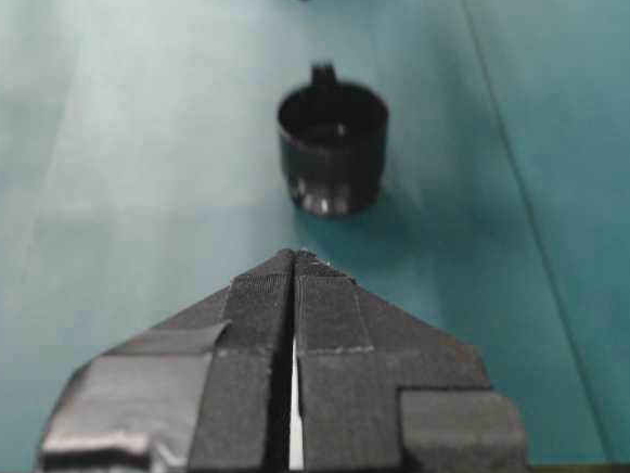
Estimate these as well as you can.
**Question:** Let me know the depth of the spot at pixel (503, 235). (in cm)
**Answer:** 45.4

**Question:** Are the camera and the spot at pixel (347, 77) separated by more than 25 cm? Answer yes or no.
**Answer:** yes

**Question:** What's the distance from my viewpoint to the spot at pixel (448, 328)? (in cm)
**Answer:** 41.2

